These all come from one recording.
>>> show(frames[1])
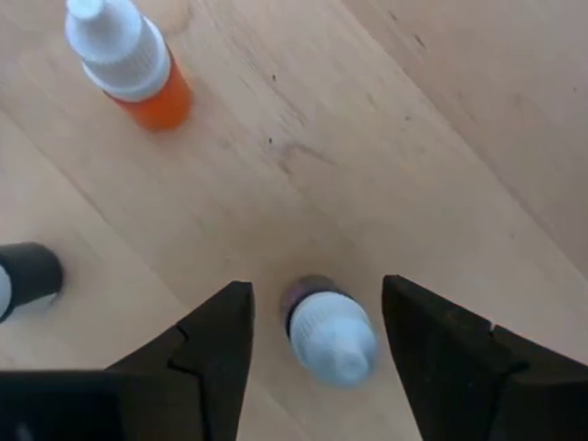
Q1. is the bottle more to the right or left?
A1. left

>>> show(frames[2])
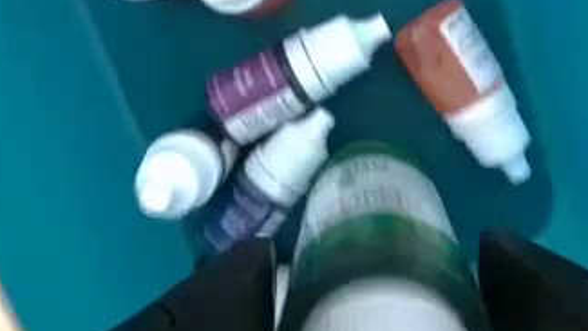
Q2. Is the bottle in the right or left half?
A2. right

